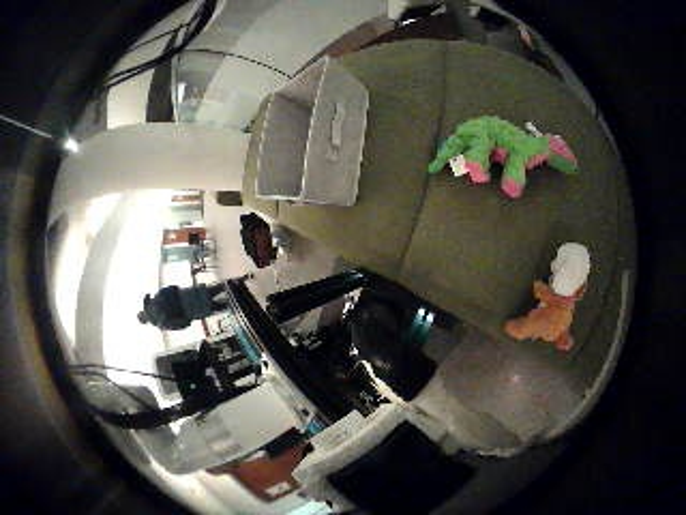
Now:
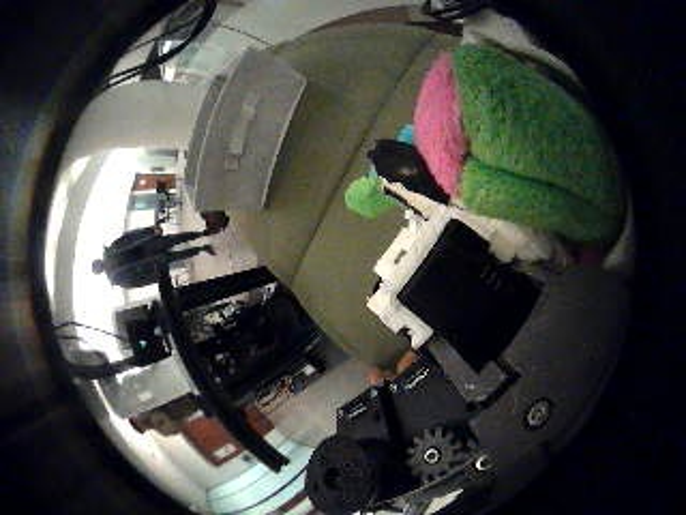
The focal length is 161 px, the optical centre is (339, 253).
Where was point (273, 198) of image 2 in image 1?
[362, 191]
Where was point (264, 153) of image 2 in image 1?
[353, 148]
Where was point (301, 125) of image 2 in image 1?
[377, 125]
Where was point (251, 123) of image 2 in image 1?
[343, 122]
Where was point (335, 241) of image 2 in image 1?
[445, 206]
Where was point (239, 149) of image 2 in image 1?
[338, 141]
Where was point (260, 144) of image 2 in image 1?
[350, 141]
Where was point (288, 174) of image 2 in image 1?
[377, 166]
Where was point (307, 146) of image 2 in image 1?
[392, 139]
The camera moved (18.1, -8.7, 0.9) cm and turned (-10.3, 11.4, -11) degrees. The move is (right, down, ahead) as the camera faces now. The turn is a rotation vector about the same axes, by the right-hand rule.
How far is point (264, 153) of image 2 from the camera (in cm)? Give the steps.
Match in image 1: (353, 148)
Lens distortion: too large to triangulate
Depth: about 29.0 cm
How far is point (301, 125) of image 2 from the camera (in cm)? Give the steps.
Match in image 1: (377, 125)
Lens distortion: too large to triangulate
Depth: about 28.2 cm
